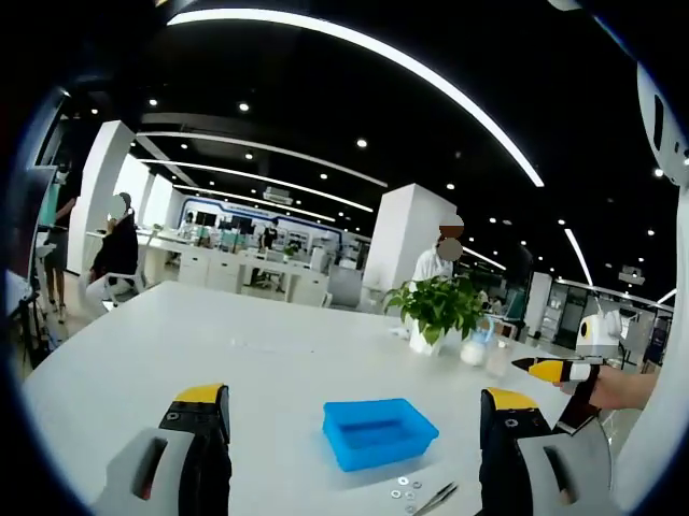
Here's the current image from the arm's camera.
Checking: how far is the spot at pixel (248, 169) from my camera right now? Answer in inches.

149.7

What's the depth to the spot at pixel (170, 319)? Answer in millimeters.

514

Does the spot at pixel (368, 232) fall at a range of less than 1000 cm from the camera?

yes

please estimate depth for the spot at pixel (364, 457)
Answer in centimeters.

24.3

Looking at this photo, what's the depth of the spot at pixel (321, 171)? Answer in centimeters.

367.1

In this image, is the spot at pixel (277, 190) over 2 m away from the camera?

yes

